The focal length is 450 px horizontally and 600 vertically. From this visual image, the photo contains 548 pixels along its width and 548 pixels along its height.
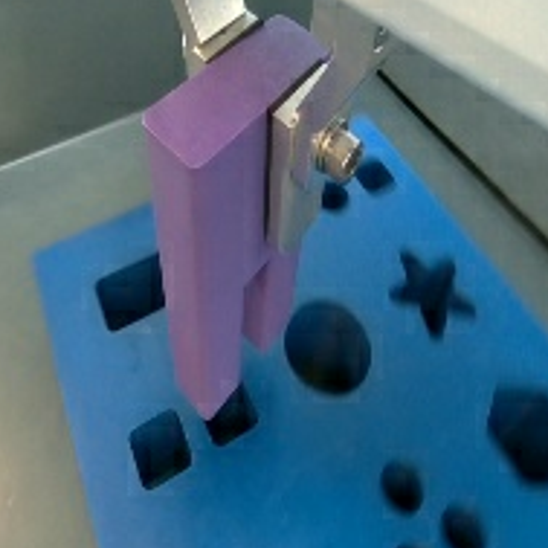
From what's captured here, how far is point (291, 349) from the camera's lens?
246 millimetres

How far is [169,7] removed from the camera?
36.6 centimetres

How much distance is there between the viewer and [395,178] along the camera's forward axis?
293mm

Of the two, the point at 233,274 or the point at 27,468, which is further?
the point at 27,468

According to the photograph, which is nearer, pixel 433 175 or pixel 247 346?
pixel 247 346

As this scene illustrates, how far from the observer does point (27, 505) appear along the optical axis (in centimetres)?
22.1

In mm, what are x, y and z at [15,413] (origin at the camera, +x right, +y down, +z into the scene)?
(-147, 60, 245)

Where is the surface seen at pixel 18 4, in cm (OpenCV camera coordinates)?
(-18.0, -14.3, 30.6)

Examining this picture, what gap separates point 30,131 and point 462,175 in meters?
0.349

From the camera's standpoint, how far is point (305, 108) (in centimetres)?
11.2

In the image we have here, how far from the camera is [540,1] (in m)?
0.063

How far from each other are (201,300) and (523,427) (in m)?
0.189

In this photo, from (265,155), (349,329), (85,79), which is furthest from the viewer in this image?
(85,79)

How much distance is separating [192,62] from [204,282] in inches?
1.84

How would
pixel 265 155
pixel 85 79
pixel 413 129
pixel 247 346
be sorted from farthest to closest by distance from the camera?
pixel 413 129 > pixel 85 79 > pixel 247 346 > pixel 265 155

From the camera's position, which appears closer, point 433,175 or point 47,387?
point 47,387

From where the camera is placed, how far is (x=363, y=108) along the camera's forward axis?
1.357ft

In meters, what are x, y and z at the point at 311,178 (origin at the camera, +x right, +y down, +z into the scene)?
(0.010, -0.020, 0.128)

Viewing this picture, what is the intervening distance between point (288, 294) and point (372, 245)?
0.096 metres

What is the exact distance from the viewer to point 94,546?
0.217m

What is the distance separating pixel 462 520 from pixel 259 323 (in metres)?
0.108

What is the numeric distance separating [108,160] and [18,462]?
0.191m

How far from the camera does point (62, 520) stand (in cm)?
22.0
